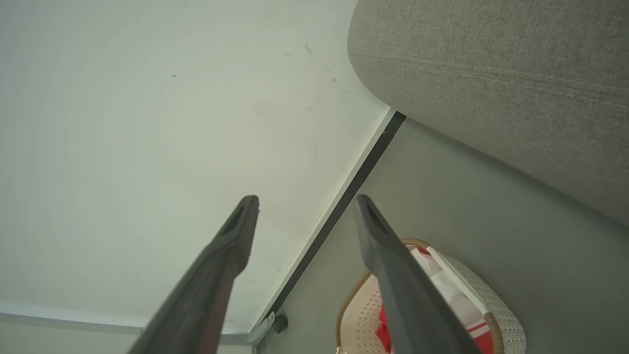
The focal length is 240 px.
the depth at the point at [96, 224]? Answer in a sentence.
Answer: It's roughly 63.6 centimetres from the lens.
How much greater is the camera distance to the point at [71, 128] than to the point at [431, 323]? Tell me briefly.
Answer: Close to 44.2 centimetres.
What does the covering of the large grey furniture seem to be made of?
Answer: It seems to be made of woven fabric.
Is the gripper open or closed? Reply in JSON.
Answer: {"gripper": "open"}
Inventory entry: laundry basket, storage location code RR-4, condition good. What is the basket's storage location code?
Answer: The basket's storage location code is RR-4.
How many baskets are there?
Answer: There is one basket.
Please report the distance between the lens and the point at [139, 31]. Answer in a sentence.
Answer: It's about 44.2 centimetres away.
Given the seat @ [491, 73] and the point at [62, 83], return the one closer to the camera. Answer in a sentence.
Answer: The nearer one is the seat @ [491, 73].
